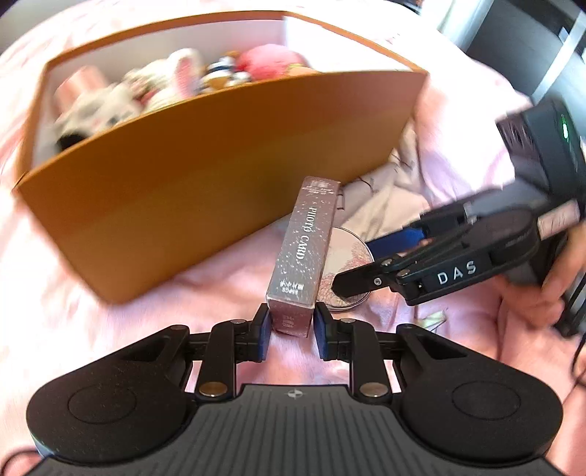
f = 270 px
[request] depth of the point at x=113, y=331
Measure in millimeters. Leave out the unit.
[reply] 134
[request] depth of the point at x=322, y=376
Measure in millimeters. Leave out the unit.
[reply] 165
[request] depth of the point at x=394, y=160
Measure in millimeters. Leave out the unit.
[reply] 281
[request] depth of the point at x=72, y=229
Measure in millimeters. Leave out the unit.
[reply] 88
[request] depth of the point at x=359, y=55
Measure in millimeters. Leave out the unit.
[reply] 232
